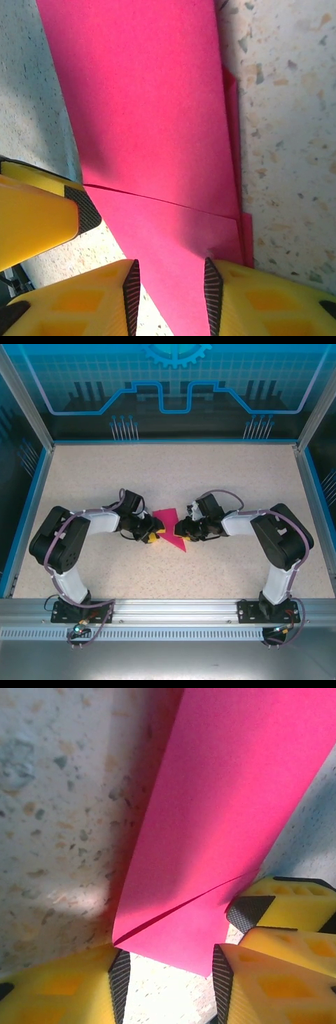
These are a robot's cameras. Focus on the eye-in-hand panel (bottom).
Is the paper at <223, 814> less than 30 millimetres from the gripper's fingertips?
nope
